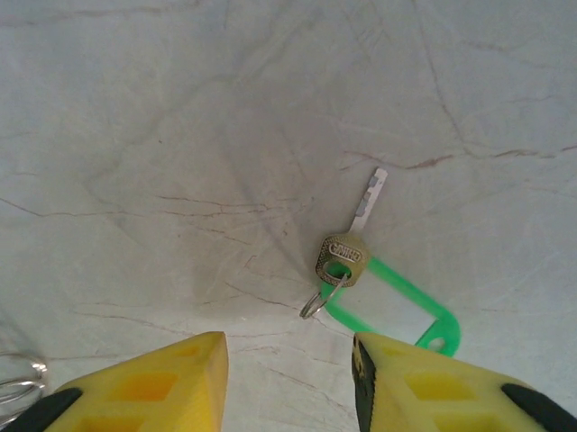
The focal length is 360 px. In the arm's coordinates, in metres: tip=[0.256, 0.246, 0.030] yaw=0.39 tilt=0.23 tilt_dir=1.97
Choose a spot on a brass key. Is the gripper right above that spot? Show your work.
Brass key: pixel (343, 256)
Going straight down, the gripper lands at: (289, 316)
Error right in the picture ~ 0.016 m
Error up in the picture ~ 0.021 m
Picture right, in the arm's axes = (cos(yaw), sin(yaw)) = (cos(0.39), sin(0.39)) = (0.925, 0.380)
Picture up, in the arm's axes = (-sin(yaw), cos(yaw)) = (-0.380, 0.925)
Move = error right * picture right + error up * picture up = 0.016 * (0.925, 0.380) + 0.021 * (-0.380, 0.925) = (0.007, 0.026) m
New position = tip + move = (0.256, 0.246) + (0.007, 0.026) = (0.263, 0.272) m
Length of the move = sqrt(0.007**2 + 0.026**2) = 0.027 m
Lined up (within 0.02 m)? 0.027 >= 0.02, so no
